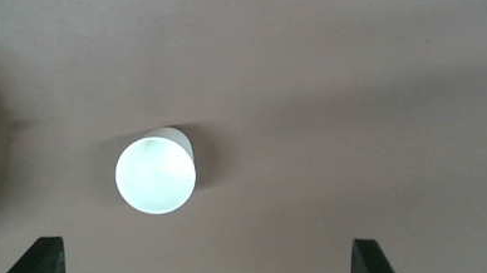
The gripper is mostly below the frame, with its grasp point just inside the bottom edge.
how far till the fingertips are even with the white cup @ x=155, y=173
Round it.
Close to 31 centimetres.
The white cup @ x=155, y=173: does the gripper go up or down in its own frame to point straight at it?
Move the gripper down.
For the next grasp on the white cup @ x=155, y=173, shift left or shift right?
Looks like left.
